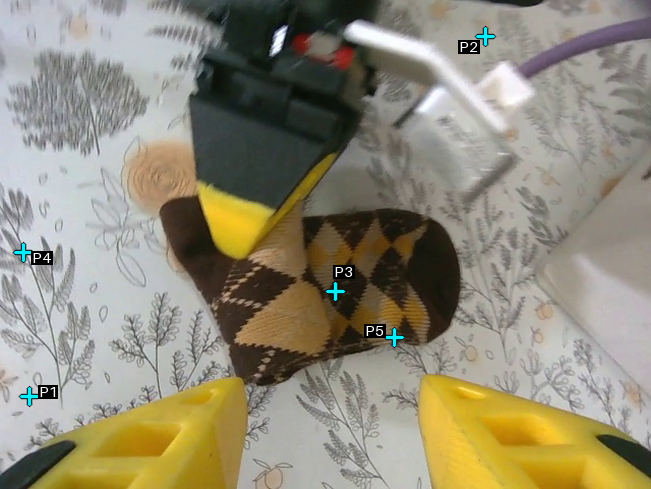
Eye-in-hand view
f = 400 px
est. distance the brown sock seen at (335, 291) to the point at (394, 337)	0.038 meters
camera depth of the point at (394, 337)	0.195 meters
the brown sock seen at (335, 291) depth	0.208 meters
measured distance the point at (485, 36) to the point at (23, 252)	0.340 meters
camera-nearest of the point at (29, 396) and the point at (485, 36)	The point at (29, 396)
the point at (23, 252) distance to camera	0.182 meters
